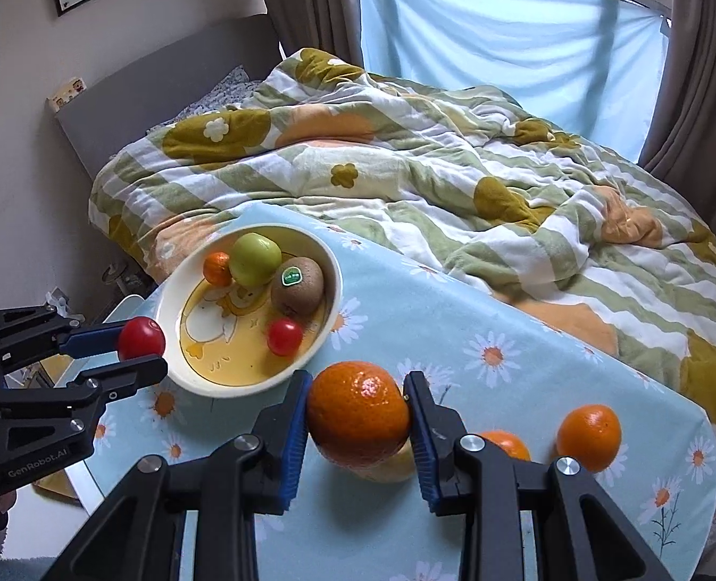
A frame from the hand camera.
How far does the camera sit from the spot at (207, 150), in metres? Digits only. 0.811
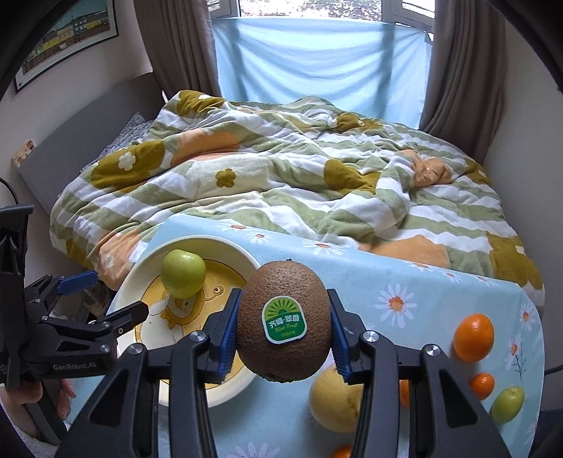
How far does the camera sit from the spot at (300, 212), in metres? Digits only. 0.544
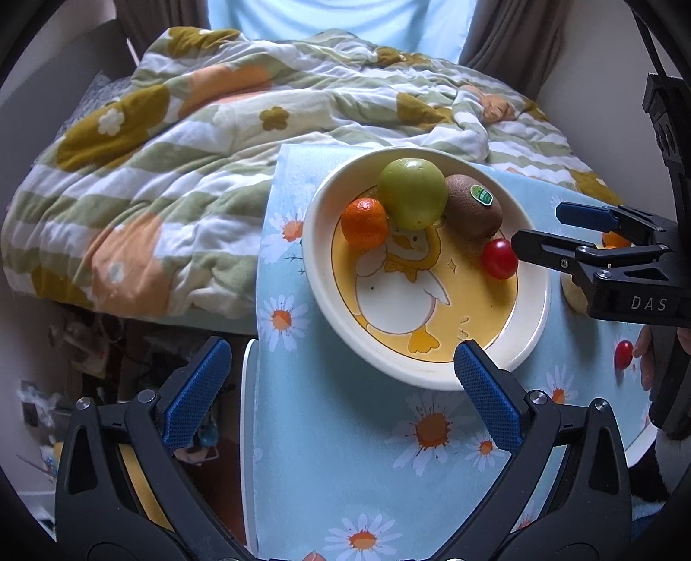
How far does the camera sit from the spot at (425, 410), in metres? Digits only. 0.156
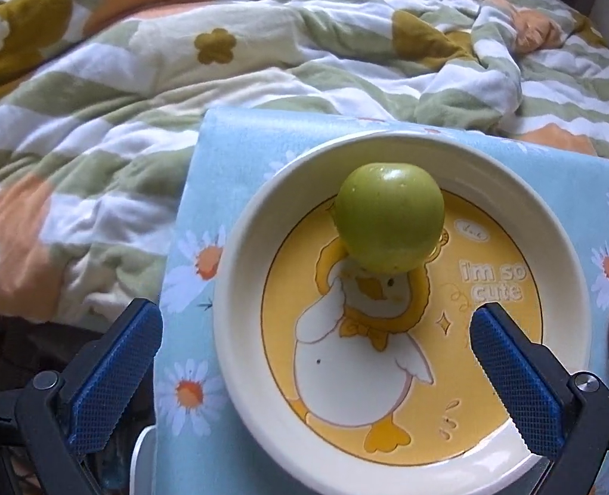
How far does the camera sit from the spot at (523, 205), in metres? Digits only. 0.193
